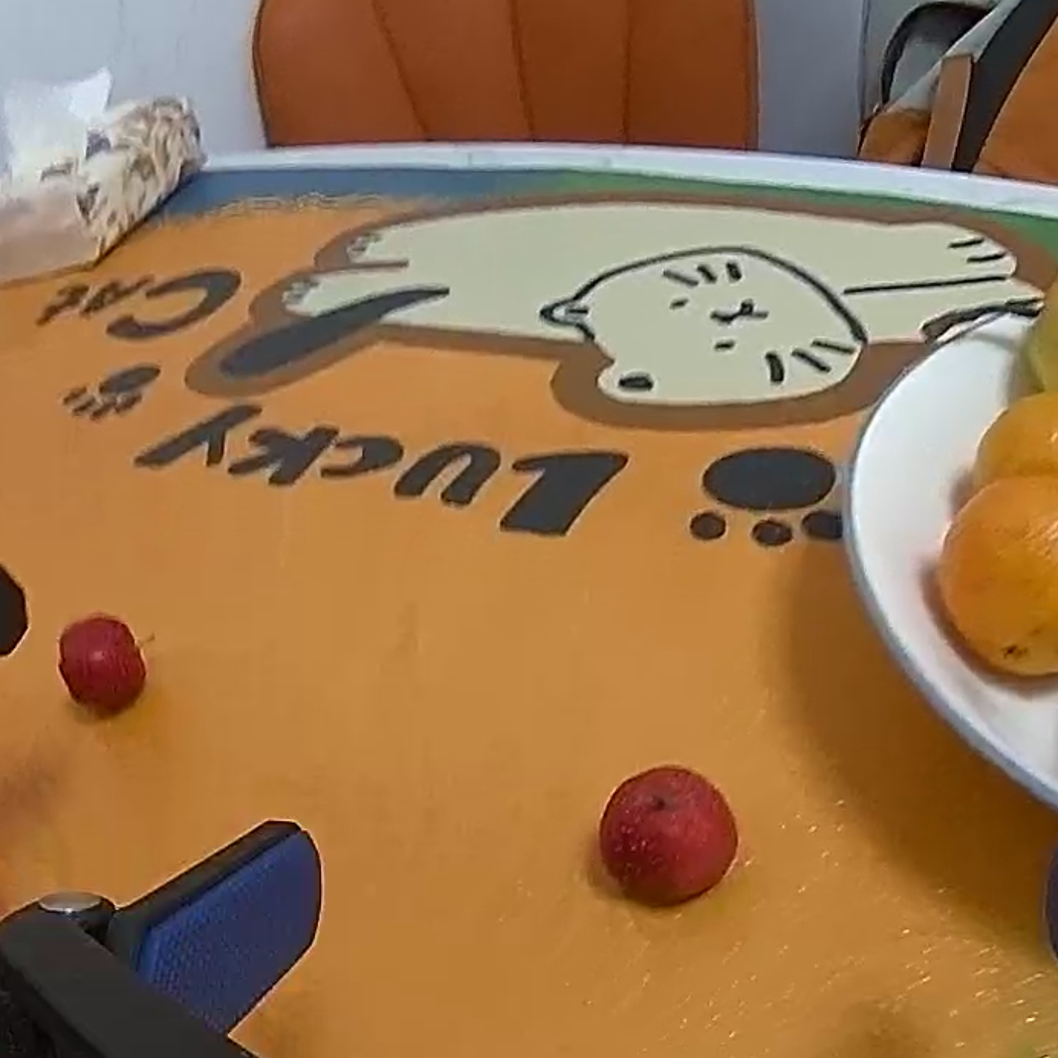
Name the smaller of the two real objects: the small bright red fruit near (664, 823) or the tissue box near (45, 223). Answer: The small bright red fruit
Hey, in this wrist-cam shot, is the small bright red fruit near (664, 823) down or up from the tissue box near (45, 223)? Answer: Down
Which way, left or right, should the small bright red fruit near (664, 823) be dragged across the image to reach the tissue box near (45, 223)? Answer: Left
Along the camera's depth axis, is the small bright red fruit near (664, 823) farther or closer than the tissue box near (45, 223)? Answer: Closer
